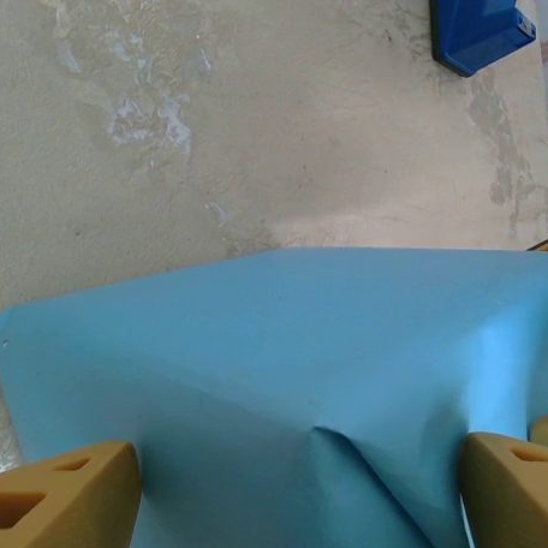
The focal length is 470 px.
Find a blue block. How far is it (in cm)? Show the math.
Position in the image: (476, 33)
Edge pixels: (433, 38), (535, 38)
Apparent span = 535 - 433 = 102 px
Actual span: about 8.1 cm
Distance = focal length * actual span / apparent span = 470 * 8.1 / 102 = 37.3 cm
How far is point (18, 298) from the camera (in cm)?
17.4
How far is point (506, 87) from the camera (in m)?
0.511
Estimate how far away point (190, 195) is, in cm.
22.8
